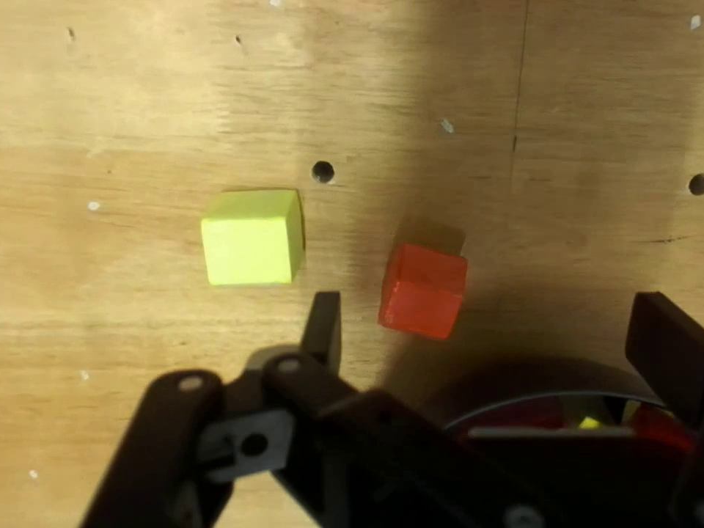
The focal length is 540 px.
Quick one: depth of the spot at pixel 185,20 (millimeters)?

216

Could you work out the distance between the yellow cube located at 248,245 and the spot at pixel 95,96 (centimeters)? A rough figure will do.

9

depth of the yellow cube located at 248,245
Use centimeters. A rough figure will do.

21

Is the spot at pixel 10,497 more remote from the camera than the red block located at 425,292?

Yes

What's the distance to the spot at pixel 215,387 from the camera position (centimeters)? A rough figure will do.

11

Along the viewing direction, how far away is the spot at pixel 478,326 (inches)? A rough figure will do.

10

